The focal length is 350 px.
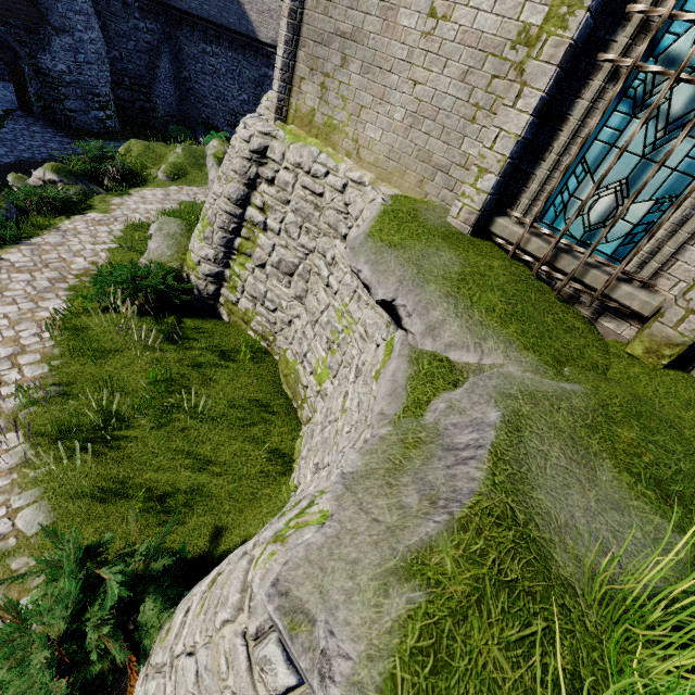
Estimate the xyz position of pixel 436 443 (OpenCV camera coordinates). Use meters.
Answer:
(0.67, 0.72, 2.62)

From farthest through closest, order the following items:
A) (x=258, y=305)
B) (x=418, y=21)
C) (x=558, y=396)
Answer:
(x=258, y=305), (x=418, y=21), (x=558, y=396)

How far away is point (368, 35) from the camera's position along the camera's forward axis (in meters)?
5.61

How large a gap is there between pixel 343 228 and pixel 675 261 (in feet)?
15.6

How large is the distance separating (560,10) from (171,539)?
8133 millimetres

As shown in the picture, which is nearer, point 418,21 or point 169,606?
point 169,606

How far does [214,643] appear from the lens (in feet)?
7.68

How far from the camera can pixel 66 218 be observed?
1161 cm

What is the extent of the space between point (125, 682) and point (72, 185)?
626 inches

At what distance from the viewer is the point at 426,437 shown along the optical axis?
272cm

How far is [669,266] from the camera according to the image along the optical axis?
424 centimetres

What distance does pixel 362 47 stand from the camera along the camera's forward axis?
5738mm

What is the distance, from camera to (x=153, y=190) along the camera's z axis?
14.9 meters

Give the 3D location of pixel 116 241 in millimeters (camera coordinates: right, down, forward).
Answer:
(-7113, -3263, 10711)

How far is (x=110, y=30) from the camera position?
24.7 metres

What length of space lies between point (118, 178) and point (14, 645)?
18.0m

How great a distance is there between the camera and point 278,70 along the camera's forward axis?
6734 mm

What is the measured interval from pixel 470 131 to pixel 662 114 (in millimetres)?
2191

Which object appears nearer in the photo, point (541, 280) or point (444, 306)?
point (444, 306)

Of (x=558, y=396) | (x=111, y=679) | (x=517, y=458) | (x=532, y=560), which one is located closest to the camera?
(x=532, y=560)

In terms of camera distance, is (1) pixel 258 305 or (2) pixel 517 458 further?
(1) pixel 258 305

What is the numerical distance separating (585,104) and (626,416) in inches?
146

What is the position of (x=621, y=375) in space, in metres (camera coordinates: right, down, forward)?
(3.27, 0.33, 4.14)
